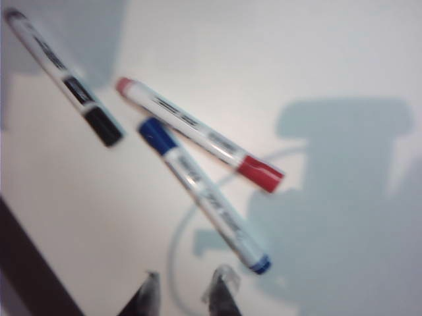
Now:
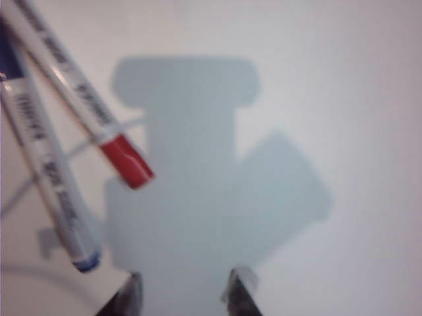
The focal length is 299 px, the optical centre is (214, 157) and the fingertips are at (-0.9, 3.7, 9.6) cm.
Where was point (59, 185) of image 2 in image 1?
[220, 209]
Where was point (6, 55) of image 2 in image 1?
[163, 137]
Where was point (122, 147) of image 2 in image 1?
[251, 163]
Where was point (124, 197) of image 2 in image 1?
[266, 204]
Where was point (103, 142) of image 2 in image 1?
[236, 165]
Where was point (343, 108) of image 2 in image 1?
out of view
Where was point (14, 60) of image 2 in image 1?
[168, 137]
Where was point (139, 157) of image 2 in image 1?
[266, 166]
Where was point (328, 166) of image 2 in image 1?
out of view
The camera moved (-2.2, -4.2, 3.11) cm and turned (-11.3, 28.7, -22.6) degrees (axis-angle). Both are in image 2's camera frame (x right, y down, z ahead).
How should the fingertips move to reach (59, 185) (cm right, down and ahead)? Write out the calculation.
Same point in image 1: (220, 209)
Lens distortion: small
With the camera's turn undone = (220, 209) rotated by (11.3, -28.7, 22.6) degrees = (51, 118)
Disparity in y = 118 - 185 = -67 px
Pixels from centre = 118 - 157 = -39 px
Depth = (focal length * move down - pixels from centre * move ahead) / disparity = (299 * (-4.2) - (-39) * 3.11) / (-67) = (-1255.8 - (-121.29)) / (-67) = -1134.51 / (-67) = 16.9 cm
Right of the camera = (x - centre x) * depth / focal length = (59 - 214) * 16.9 / 299 = -8.8 cm
Down from the camera = (y - centre y) * depth / focal length = (185 - 157) * 16.9 / 299 = 1.6 cm
From the fingertips = (right, down, depth) - fingertips = (-8.8, 1.6, 16.9) - (-0.9, 3.7, 9.6) = (-7.9, -2.1, 7.3) cm
Between the fingers? no
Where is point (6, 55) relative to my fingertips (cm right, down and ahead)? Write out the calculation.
Same point in image 1: (163, 137)
Lens distortion: small
With the camera's turn undone = (163, 137) rotated by (11.3, -28.7, 22.6) degrees = (5, 4)
Disparity in y = 4 - 55 = -51 px
Pixels from centre = 4 - 157 = -153 px
Depth = (focal length * move down - pixels from centre * move ahead) / disparity = (299 * (-4.2) - (-153) * 3.11) / (-51) = (-1255.8 - (-475.83)) / (-51) = -779.97 / (-51) = 15.3 cm
Right of the camera = (x - centre x) * depth / focal length = (6 - 214) * 15.3 / 299 = -10.6 cm
Down from the camera = (y - centre y) * depth / focal length = (55 - 157) * 15.3 / 299 = -5.2 cm
From the fingertips = (right, down, depth) - fingertips = (-10.6, -5.2, 15.3) - (-0.9, 3.7, 9.6) = (-9.7, -8.9, 5.7) cm
Between the fingers? no
